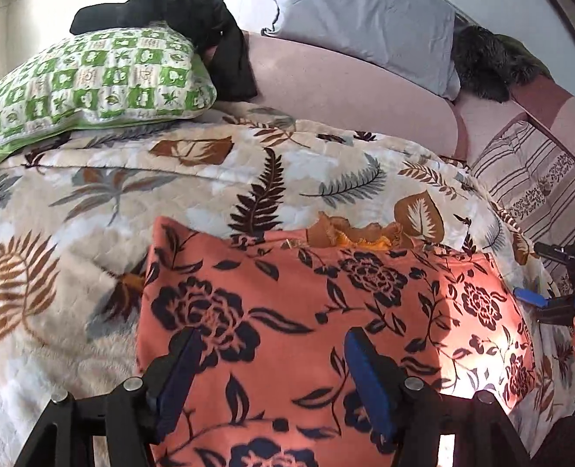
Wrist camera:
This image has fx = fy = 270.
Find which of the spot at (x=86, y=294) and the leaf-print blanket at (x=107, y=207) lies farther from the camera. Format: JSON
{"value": "leaf-print blanket at (x=107, y=207)"}
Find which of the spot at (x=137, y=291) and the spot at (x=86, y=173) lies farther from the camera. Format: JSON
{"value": "spot at (x=86, y=173)"}
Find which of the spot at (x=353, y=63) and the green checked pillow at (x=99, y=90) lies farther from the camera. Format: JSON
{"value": "spot at (x=353, y=63)"}
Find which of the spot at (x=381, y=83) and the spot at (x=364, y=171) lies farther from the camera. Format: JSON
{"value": "spot at (x=381, y=83)"}
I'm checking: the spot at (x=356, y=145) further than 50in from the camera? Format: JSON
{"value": false}
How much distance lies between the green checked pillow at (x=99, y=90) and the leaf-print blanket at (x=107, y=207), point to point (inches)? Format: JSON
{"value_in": 8.3}
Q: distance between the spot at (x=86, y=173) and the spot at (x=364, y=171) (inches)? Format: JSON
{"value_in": 18.4}
